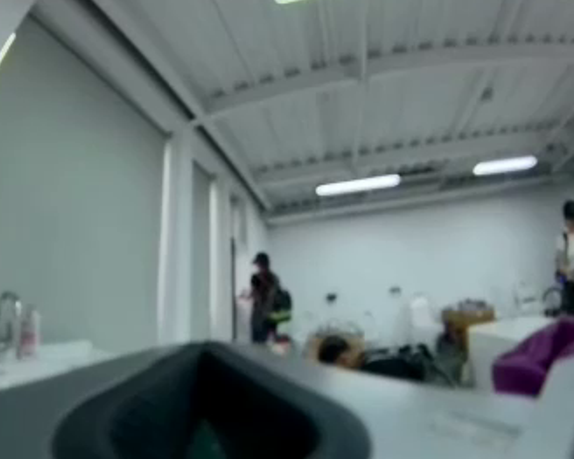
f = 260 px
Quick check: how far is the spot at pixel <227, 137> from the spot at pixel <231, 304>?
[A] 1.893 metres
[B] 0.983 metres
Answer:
[A] 1.893 metres
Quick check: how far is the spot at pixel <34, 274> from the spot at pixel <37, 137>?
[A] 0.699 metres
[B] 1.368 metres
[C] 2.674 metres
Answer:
[A] 0.699 metres
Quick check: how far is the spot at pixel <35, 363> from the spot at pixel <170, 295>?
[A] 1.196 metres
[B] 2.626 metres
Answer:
[A] 1.196 metres
